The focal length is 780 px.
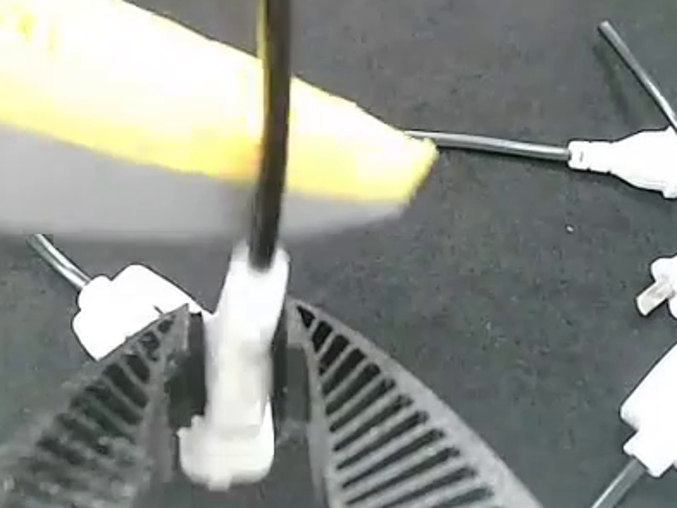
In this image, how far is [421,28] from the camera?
31.5 centimetres

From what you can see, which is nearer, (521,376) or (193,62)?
(193,62)

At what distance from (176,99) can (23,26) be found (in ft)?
0.065

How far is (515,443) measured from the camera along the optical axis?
23.7 cm

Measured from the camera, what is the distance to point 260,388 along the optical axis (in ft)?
0.418

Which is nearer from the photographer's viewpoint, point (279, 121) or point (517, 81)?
point (279, 121)

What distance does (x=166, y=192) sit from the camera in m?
0.103

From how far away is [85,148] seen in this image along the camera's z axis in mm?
96

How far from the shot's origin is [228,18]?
0.310 meters

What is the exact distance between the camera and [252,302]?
11.8cm

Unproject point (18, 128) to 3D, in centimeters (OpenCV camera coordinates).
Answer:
(-3.9, -1.5, 9.2)

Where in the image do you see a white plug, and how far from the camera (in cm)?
(229,379), 12.5 cm

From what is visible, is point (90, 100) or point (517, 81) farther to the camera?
point (517, 81)

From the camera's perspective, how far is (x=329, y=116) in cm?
11.1

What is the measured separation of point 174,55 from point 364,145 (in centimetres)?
2.9

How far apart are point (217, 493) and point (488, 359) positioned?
0.092m

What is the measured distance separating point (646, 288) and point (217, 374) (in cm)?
18.5

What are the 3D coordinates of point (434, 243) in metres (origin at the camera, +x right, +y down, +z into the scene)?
(0.033, -0.004, 0.267)
